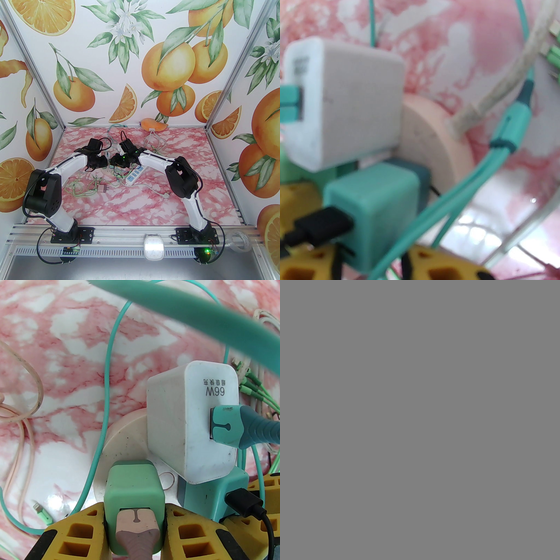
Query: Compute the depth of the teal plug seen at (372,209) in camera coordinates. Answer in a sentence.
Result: The teal plug seen at (372,209) sits about 0.075 m away.
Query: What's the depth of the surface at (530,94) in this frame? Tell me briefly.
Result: Depth: 0.095 m.
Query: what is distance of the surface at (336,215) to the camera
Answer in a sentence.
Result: It's roughly 0.074 m from the lens.
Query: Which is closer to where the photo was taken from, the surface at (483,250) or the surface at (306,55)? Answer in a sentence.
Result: It looks like the surface at (306,55) is nearer.
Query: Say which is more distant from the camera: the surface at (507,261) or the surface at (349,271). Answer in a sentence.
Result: It would be the surface at (349,271).
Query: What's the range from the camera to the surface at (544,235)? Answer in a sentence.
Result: That's 0.110 m.
